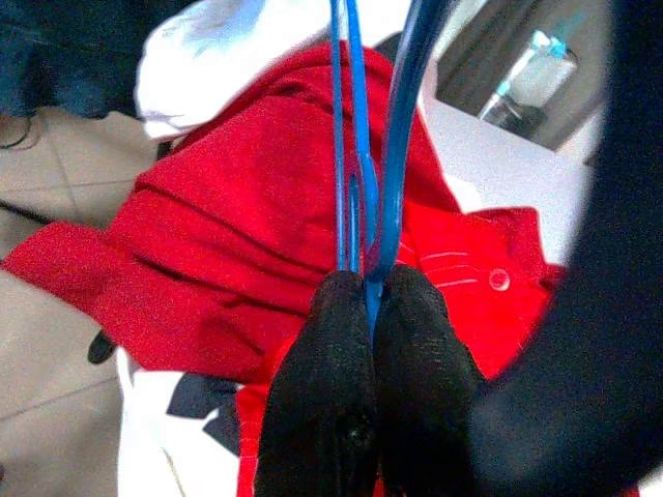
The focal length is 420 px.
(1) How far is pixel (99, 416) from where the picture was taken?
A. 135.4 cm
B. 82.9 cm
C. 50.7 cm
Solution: B
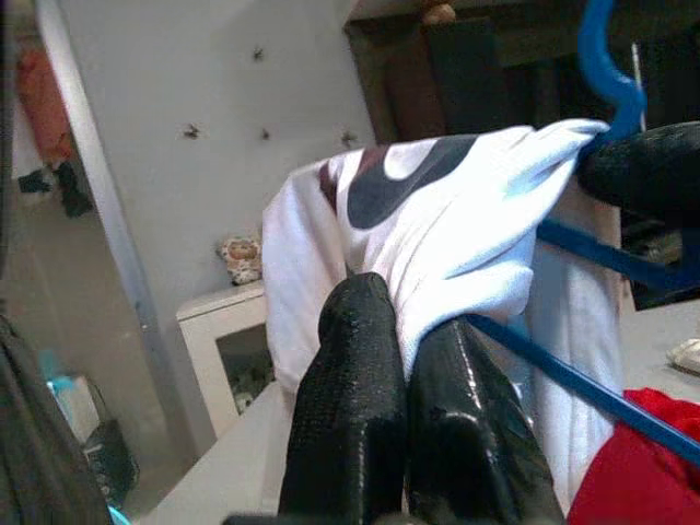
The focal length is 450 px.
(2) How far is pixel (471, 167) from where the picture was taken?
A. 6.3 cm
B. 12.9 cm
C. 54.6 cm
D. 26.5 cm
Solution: B
